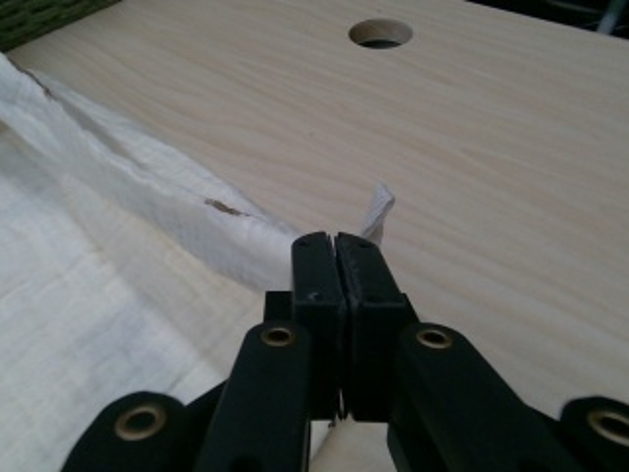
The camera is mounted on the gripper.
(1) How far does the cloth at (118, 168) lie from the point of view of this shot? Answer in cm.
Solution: 18.7
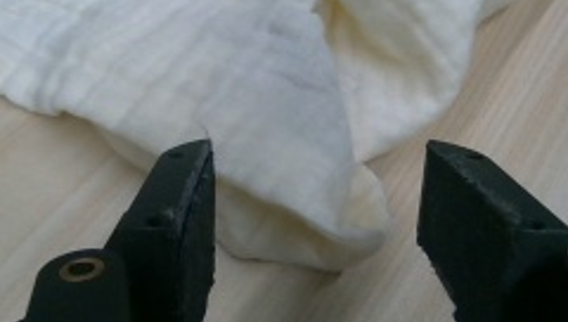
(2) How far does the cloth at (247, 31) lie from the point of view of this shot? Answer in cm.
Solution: 13.4
